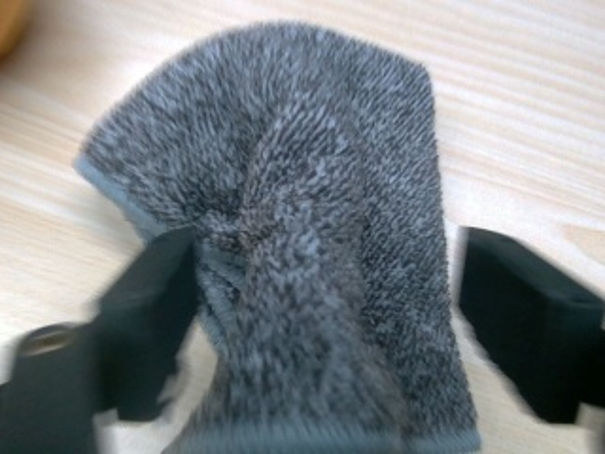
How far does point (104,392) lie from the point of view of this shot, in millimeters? Its depth is about 64 mm.
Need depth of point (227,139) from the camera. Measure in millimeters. It's roughly 125 mm from the lens.
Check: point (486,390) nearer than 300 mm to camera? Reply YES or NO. YES.
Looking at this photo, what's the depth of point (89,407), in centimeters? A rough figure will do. About 5 cm.
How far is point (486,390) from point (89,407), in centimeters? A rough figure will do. That's roughly 13 cm.
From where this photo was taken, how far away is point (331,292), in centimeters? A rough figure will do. Maybe 7 cm.
